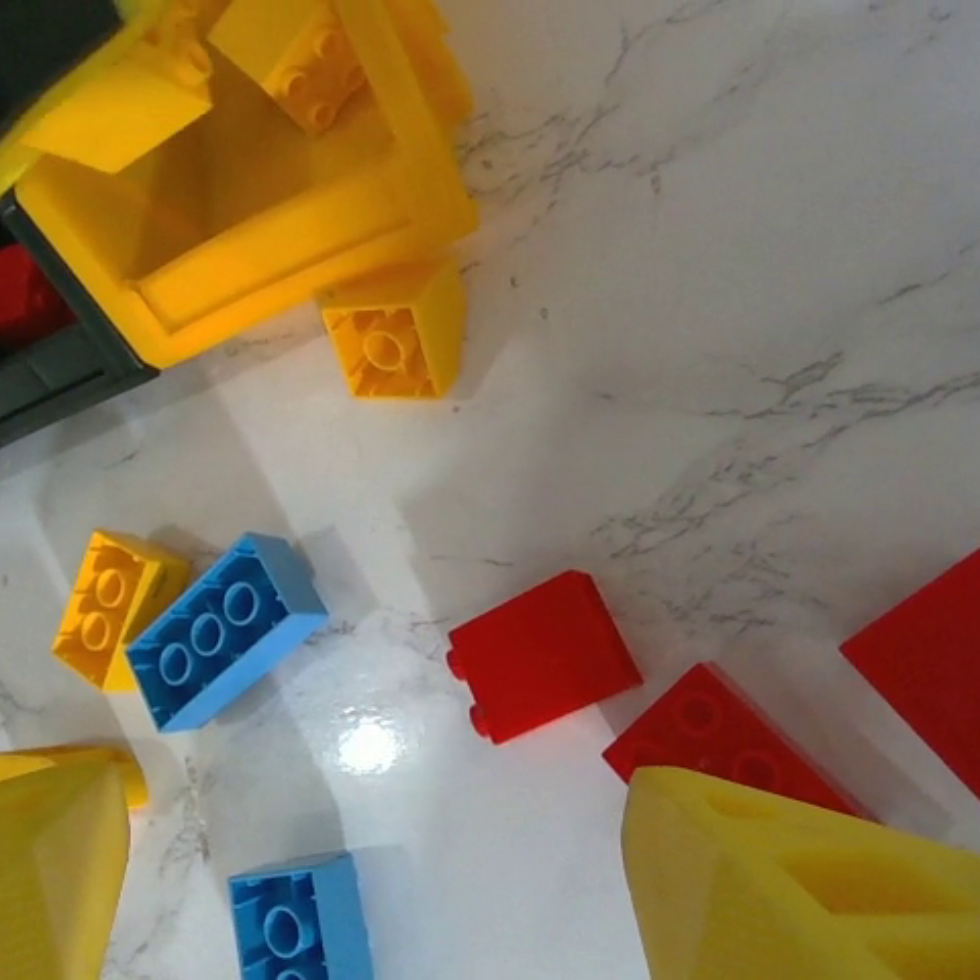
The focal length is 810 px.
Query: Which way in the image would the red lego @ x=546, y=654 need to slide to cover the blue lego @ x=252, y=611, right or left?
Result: left
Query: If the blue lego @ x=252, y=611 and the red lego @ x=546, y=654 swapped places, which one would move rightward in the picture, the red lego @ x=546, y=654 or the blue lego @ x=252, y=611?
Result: the blue lego
